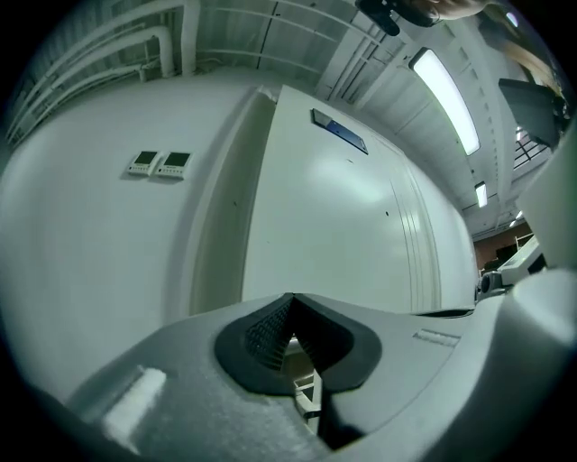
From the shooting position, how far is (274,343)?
0.073 metres

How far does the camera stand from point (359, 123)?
2.000ft

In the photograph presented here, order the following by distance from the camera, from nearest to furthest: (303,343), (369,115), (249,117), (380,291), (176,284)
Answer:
1. (303,343)
2. (176,284)
3. (380,291)
4. (249,117)
5. (369,115)

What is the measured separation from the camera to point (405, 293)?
346 mm

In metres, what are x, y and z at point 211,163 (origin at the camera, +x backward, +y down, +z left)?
(-0.297, -0.163, 0.198)

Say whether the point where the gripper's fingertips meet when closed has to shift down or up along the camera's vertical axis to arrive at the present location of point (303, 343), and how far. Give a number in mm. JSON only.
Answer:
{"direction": "down", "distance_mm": 33}

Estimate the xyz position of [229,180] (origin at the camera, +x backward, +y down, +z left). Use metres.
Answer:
(-0.297, -0.112, 0.143)

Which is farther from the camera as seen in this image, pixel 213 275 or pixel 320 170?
pixel 320 170

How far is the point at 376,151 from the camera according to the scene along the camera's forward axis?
556mm

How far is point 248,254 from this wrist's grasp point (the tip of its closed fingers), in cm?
11.3

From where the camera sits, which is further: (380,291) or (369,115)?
(369,115)

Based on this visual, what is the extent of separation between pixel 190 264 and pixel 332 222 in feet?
0.988

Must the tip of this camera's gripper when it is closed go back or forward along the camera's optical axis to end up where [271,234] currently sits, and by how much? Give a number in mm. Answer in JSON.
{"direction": "forward", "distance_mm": 112}

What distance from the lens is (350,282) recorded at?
0.261 meters

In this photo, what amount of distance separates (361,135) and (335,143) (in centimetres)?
30.0

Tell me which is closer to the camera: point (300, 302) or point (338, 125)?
point (300, 302)

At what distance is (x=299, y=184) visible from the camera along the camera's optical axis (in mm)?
278

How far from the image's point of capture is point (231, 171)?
1.003ft

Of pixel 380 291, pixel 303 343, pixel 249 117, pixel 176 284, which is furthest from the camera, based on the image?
pixel 249 117

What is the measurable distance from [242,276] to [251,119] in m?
0.493

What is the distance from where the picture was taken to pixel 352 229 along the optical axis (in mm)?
307

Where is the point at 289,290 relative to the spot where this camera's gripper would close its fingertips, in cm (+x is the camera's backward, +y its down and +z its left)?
(-9.7, 4.7, 0.8)

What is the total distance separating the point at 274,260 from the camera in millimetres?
211

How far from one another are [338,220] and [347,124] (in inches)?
21.07

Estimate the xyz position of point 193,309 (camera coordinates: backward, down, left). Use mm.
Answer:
(-199, 151, 179)

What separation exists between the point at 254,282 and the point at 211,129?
45.2 cm

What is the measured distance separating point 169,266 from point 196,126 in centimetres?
41.2
